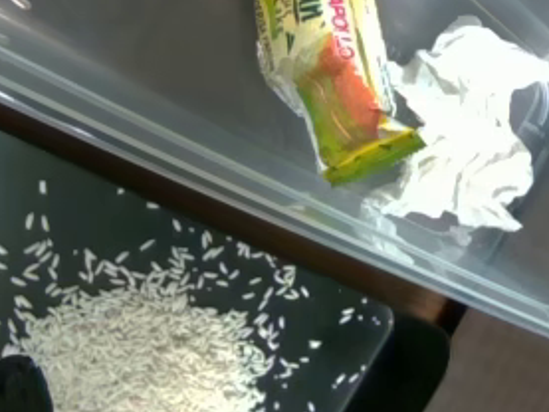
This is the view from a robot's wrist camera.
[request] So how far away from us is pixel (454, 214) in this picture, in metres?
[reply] 0.334
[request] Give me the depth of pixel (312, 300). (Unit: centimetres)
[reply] 33.6
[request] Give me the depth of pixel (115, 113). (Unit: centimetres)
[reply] 26.0
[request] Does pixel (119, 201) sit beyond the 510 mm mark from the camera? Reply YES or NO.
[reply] NO
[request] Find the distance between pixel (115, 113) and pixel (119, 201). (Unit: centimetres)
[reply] 3.9
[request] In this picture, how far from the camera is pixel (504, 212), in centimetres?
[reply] 31.4
